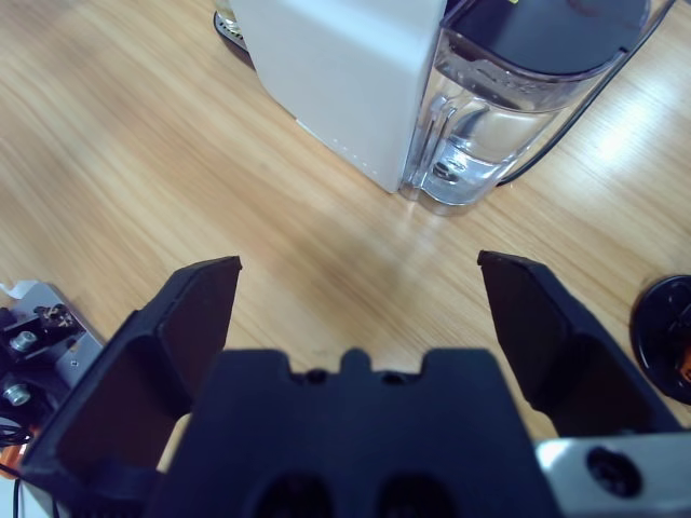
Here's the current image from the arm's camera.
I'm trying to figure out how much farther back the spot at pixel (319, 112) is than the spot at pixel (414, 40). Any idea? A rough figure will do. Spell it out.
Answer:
Five inches.
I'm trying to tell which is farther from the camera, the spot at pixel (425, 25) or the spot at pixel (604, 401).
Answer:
The spot at pixel (425, 25).
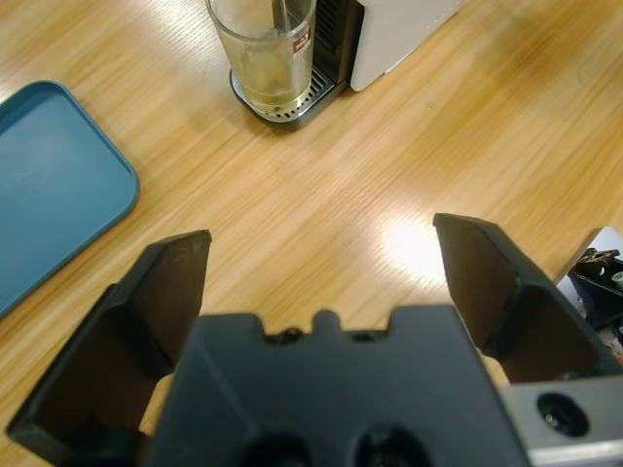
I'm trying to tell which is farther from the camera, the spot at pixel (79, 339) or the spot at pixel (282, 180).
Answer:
The spot at pixel (282, 180).
